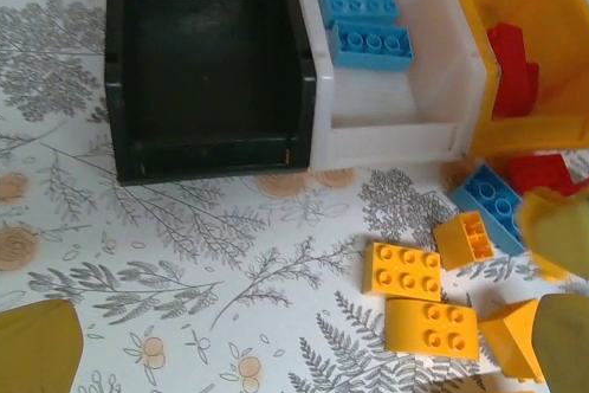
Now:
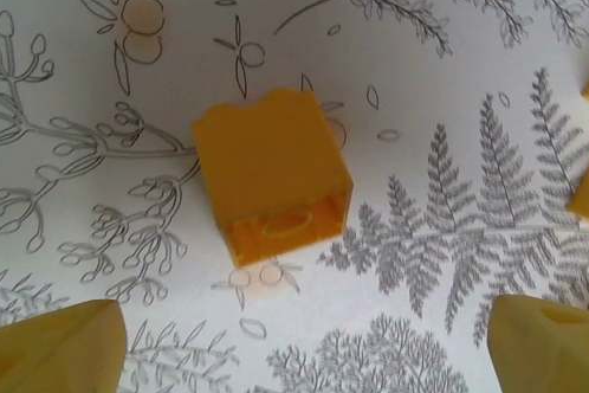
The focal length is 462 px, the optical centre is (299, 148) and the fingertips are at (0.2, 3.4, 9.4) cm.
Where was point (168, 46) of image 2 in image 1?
[167, 355]
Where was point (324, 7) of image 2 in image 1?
[228, 309]
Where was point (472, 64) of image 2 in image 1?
[303, 304]
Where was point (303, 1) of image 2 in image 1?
[218, 311]
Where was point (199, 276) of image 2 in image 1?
out of view
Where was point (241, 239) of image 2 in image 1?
out of view
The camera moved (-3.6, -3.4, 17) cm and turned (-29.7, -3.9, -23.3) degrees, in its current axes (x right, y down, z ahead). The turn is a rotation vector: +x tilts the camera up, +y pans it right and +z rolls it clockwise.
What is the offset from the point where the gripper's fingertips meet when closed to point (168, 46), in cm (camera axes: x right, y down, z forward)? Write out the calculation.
In image 1: (167, 355)
Lens distortion: small
With the camera's turn undone = (167, 355) rotated by (29.7, 3.9, 23.3) degrees = (188, 51)
Disparity in x = 188 − 168 = 20 px
Pixels from centre = 188 − 299 = -111 px
Depth = (focal length × move right − pixels from centre × move ahead) / disparity = (462 × (-3.6) − (-111) × 17) / 20 = (-1663.2 − (-1887)) / 20 = 223.8 / 20 = 11.2 cm
Right of the camera = (x − centre x) × depth / focal length = (168 − 299) × 11.2 / 462 = -3.2 cm
Down from the camera = (y − centre y) × depth / focal length = (46 − 148) × 11.2 / 462 = -2.5 cm
From the fingertips = (right, down, depth) − fingertips = (-3.2, -2.5, 11.2) − (0.2, 3.4, 9.4) = (-3.4, -5.9, 1.8) cm
Is that point where the fingertips would close? no
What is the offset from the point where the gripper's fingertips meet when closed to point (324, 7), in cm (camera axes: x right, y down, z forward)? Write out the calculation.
In image 1: (228, 309)
Lens distortion: small
With the camera's turn undone = (228, 309) rotated by (29.7, 3.9, 23.3) degrees = (253, 35)
Disparity in x = 253 − 324 = -71 px
Pixels from centre = 253 − 299 = -46 px
Depth = (focal length × move right − pixels from centre × move ahead) / disparity = (462 × (-3.6) − (-46) × 17) / (-71) = (-1663.2 − (-782)) / (-71) = -881.2 / (-71) = 12.4 cm
Right of the camera = (x − centre x) × depth / focal length = (324 − 299) × 12.4 / 462 = 0.7 cm
Down from the camera = (y − centre y) × depth / focal length = (7 − 148) × 12.4 / 462 = -3.8 cm
From the fingertips = (right, down, depth) − fingertips = (0.7, -3.8, 12.4) − (0.2, 3.4, 9.4) = (0.5, -7.2, 3.0) cm
Is that point where the fingertips would close? no
